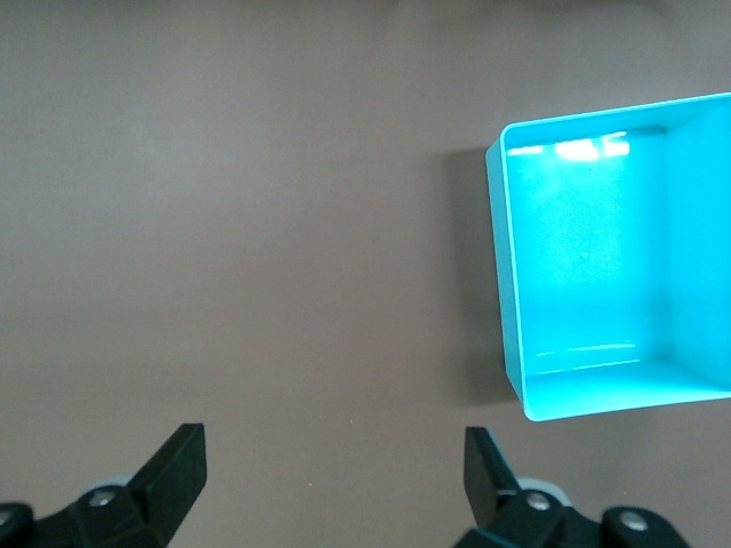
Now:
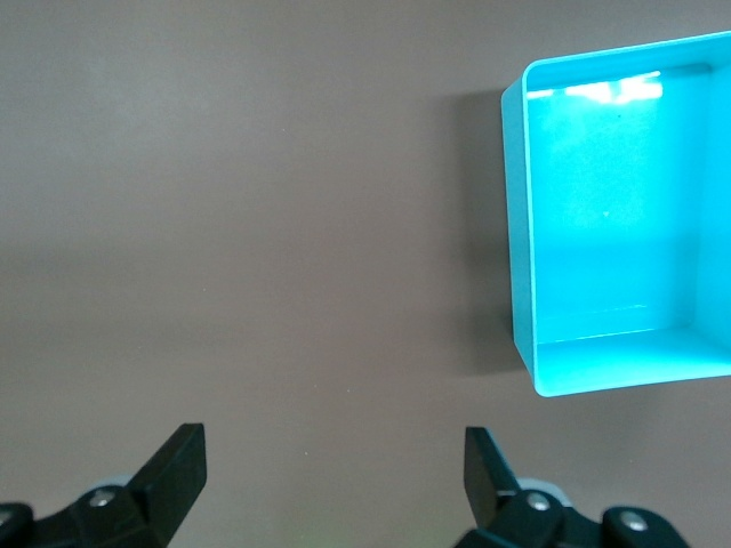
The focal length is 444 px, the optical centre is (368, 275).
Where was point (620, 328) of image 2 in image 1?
[605, 360]
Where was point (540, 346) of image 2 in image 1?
[529, 377]
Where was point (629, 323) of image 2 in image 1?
[613, 356]
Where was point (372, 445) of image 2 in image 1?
[374, 476]
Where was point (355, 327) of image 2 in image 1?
[358, 359]
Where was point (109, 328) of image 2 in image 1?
[130, 359]
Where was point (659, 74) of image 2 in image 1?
[624, 134]
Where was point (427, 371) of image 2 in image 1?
[425, 402]
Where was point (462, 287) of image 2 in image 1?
[456, 322]
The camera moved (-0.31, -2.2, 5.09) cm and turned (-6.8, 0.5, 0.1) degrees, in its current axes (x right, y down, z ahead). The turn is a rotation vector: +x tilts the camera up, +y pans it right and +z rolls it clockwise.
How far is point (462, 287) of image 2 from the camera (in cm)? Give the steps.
Match in image 1: (456, 322)
Lens distortion: small
Without the rotation = (456, 322) rotated by (6.8, -0.5, -0.1) degrees = (452, 269)
Shift in y = 269 - 287 = -18 px
Pixels from centre = 269 - 275 = -6 px
Depth = (focal length · move down - pixels from centre · move ahead) / shift = (444 · (-2.2) - (-6) · 5.09) / (-18) = (-976.8 - (-30.54)) / (-18) = -946.26 / (-18) = 52.6 cm
